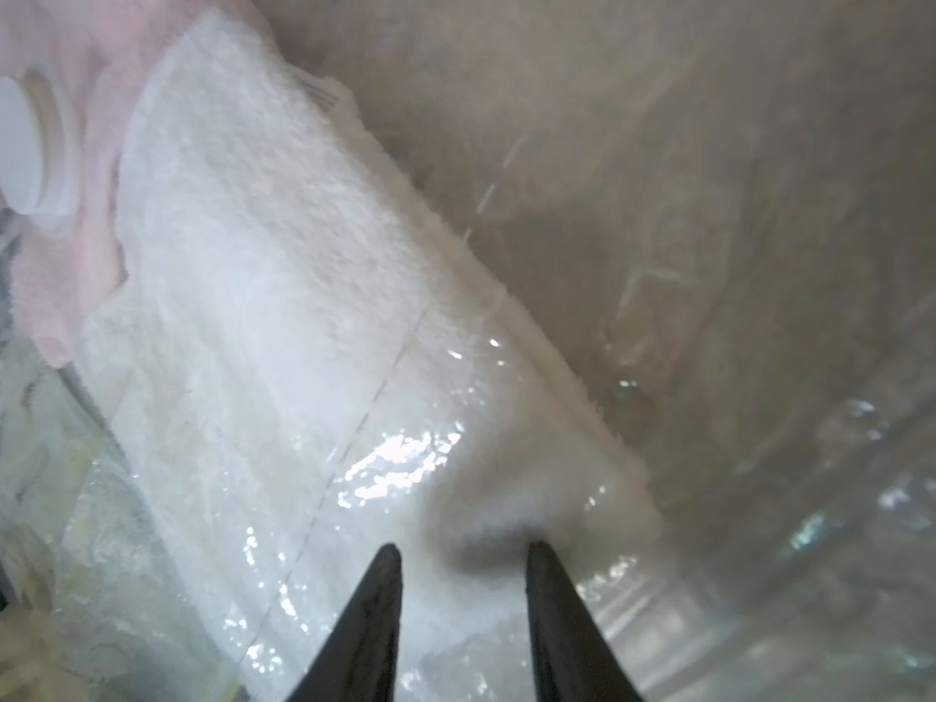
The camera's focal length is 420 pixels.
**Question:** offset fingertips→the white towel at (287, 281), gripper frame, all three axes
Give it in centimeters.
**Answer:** 4.0 cm to the left / 5.5 cm up / 2.7 cm forward

